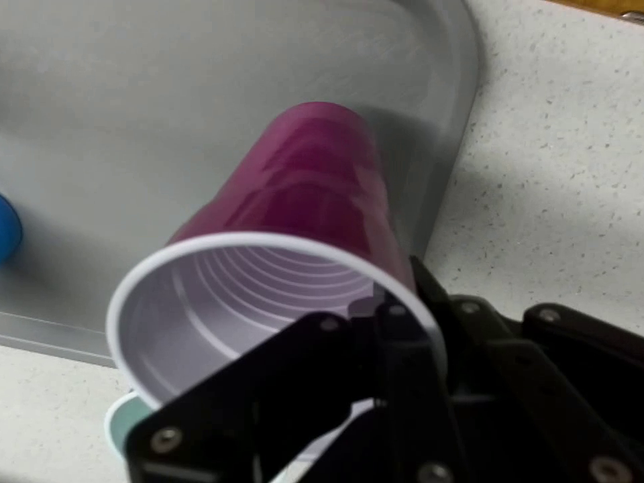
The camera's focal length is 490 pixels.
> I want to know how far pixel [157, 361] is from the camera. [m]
roughly 0.152 metres
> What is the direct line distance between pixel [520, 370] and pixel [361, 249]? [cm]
roughly 4.2 centimetres
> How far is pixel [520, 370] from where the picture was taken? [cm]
roughly 9.3 centimetres
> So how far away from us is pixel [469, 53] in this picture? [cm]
roughly 22.5 centimetres
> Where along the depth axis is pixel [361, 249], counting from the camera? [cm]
roughly 11.6 centimetres
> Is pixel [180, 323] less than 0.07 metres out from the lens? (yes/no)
no
